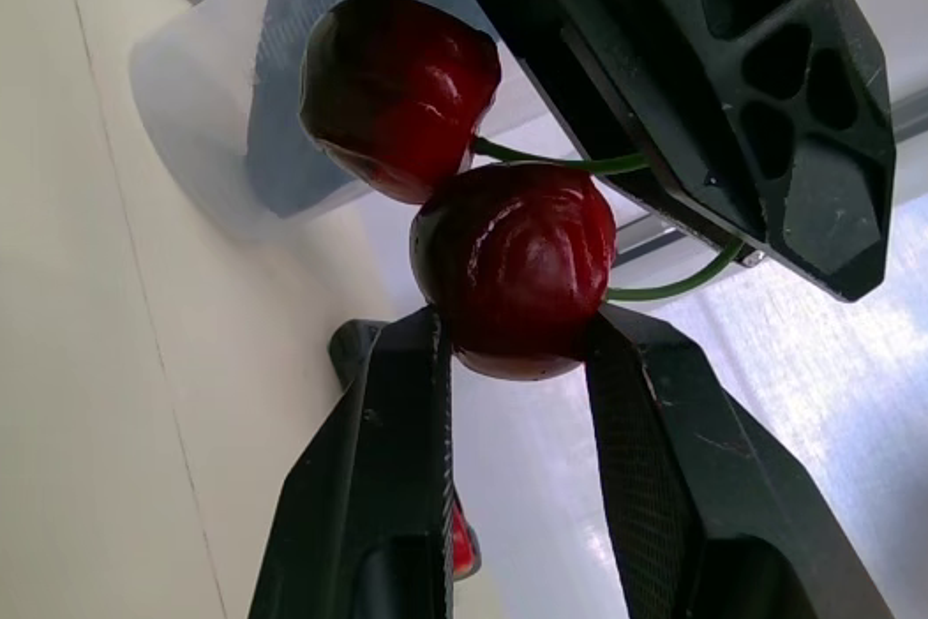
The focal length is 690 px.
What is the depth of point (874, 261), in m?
0.08
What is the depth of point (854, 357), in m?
0.70
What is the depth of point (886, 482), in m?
0.67
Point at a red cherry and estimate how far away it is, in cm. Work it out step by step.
Position in the image: (514, 240)
Endpoints: (513, 164), (513, 378)
Size in pixels = 378 - 164 = 214 px
Actual size ≈ 2.8 cm
Depth = focal length · actual size / size in pixels = 690 · 2.8 / 214 = 9.0 cm
